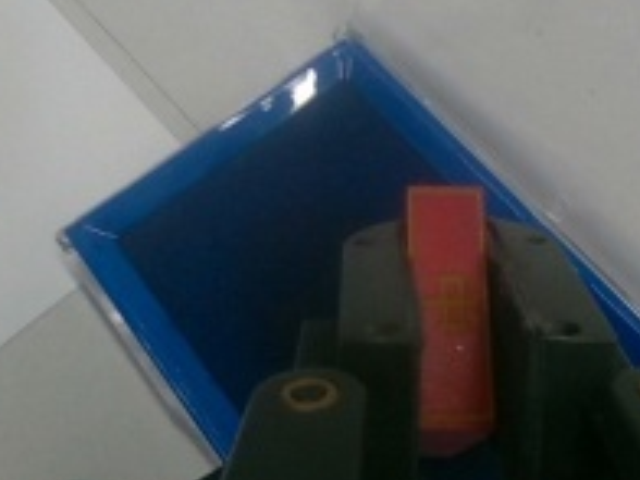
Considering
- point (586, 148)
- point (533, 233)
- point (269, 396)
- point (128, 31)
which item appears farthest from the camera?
point (128, 31)

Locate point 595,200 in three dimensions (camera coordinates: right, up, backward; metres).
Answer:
(0.067, 0.010, -0.168)

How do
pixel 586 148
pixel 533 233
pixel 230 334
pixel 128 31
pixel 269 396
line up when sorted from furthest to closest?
pixel 128 31, pixel 586 148, pixel 230 334, pixel 533 233, pixel 269 396

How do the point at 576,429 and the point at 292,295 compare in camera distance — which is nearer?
the point at 576,429

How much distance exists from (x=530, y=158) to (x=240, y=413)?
0.307ft

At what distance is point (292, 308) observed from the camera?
0.494ft

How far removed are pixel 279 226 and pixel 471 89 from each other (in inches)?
2.62

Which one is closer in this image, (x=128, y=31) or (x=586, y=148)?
(x=586, y=148)

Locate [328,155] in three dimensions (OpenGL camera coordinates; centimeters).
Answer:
(0.2, 2.0, -16.4)

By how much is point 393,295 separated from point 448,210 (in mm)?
22

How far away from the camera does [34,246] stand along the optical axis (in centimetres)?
18.2

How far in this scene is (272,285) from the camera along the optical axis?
15.3 centimetres

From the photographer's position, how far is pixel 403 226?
0.352ft

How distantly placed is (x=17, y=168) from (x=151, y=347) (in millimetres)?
73

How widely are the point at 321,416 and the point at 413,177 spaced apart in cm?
9.9

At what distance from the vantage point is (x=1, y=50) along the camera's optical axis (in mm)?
209

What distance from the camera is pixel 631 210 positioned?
0.544 ft

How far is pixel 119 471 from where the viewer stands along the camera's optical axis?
0.516ft

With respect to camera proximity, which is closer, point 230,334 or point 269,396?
point 269,396

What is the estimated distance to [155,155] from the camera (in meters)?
0.188

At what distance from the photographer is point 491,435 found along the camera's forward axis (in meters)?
0.088

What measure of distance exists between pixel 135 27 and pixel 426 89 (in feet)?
0.280

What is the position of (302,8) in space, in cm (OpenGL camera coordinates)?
(-0.5, 6.6, -20.2)
